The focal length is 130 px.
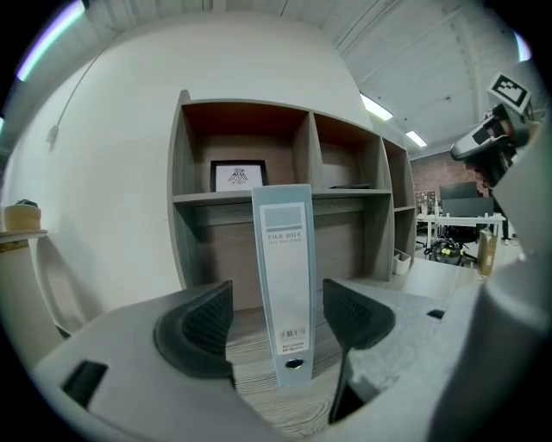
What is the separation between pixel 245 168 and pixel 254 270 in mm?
290

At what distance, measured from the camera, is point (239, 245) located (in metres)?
0.347

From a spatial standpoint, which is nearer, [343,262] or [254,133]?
[254,133]

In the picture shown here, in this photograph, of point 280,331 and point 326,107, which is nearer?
point 280,331

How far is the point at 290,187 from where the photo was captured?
11.8 centimetres

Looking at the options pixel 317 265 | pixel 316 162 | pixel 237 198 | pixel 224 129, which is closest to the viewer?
pixel 237 198

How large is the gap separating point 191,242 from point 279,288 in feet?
0.784

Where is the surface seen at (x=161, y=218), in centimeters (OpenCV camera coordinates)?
(-33.0, -0.3, 29.8)

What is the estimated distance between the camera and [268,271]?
122 mm

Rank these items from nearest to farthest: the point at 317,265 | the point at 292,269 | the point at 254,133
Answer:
the point at 292,269, the point at 254,133, the point at 317,265

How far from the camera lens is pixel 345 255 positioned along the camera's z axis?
461 mm

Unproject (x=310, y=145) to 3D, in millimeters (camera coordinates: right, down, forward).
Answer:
(80, -179, 284)

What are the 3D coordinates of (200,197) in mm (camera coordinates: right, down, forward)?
(-136, -40, 208)

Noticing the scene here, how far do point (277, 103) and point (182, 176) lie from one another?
26.8 cm

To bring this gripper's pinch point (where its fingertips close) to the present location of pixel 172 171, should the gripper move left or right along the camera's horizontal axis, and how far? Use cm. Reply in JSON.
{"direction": "left", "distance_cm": 19.5}

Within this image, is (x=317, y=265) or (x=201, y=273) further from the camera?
(x=317, y=265)

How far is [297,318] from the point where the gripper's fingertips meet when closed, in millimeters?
66

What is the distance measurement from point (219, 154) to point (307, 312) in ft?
1.343

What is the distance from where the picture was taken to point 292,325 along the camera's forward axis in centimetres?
12.9

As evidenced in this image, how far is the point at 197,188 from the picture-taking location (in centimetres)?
30.9

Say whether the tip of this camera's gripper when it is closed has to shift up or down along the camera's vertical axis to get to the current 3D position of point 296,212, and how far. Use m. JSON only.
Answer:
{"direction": "up", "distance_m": 0.060}

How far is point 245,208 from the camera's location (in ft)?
1.135

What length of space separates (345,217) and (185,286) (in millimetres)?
514

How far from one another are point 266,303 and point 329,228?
0.370 metres

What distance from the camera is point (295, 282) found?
4.97 inches

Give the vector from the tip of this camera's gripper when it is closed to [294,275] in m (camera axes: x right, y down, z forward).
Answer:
(0.009, 0.004, 0.016)

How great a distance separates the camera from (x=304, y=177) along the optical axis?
334mm
